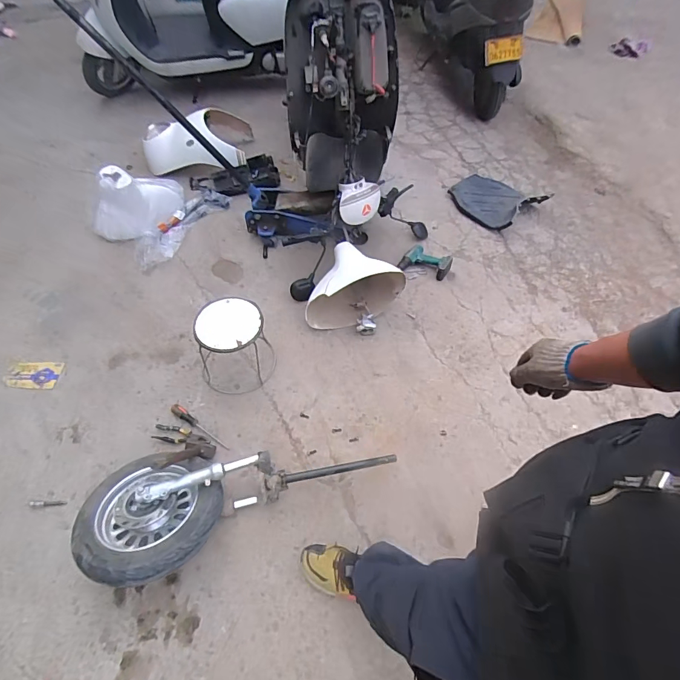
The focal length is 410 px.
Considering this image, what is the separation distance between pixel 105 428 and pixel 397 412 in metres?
0.978

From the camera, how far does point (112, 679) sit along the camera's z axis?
96.1 centimetres

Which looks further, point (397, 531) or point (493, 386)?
point (493, 386)

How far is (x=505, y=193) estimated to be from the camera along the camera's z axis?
2053mm

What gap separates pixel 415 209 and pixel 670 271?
1184 millimetres

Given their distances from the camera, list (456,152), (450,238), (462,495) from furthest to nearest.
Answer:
(456,152) > (450,238) > (462,495)

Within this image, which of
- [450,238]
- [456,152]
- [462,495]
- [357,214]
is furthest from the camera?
[456,152]

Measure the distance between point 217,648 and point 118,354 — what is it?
103.4cm

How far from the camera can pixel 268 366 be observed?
1480mm

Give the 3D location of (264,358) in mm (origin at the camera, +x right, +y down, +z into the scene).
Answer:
(-277, 68, 1496)

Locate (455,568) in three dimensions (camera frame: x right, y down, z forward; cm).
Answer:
(15.9, 31.6, 56.1)

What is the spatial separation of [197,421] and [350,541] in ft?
2.042

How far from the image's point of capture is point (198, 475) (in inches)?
43.13

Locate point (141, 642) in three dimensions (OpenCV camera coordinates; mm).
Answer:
(-491, 749, 1008)

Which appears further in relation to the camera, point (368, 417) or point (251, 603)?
point (368, 417)

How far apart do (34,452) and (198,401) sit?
534 mm

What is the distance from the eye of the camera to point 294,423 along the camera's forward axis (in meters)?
1.349

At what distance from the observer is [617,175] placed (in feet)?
7.307

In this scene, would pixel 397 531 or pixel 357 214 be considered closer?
pixel 397 531

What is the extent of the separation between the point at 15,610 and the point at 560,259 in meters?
2.286

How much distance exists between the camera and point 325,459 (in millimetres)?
1273

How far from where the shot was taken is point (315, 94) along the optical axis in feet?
4.761

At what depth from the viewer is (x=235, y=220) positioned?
6.592 ft
